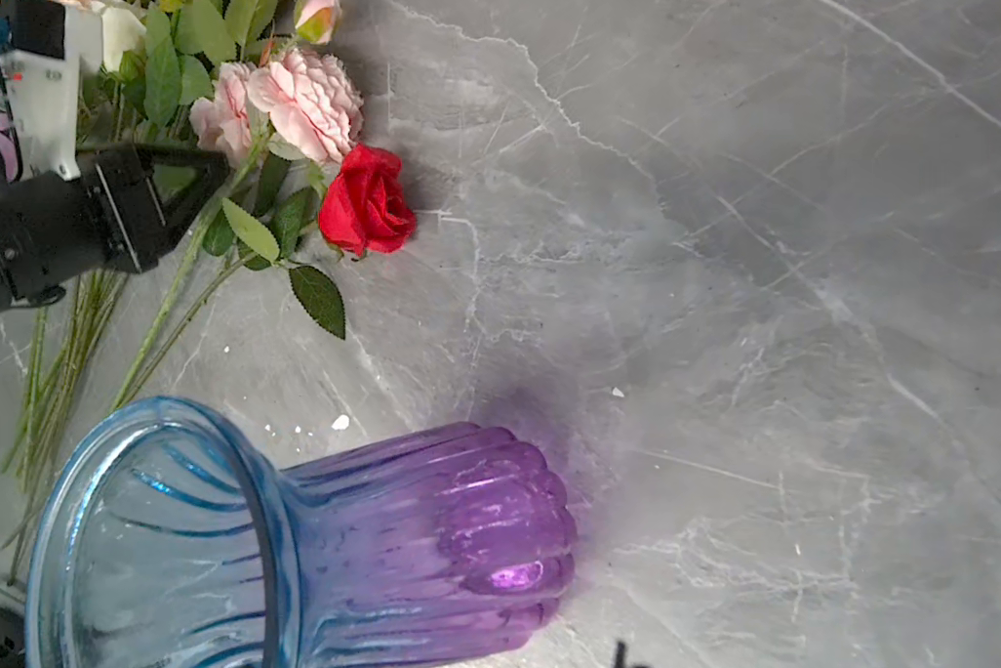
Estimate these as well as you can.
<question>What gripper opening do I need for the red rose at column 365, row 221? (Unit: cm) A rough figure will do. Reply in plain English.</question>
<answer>The red rose at column 365, row 221 is roughly 6 centimeters across.</answer>
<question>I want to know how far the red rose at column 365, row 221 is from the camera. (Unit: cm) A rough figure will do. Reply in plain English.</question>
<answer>The depth of the red rose at column 365, row 221 is 39 centimeters.</answer>
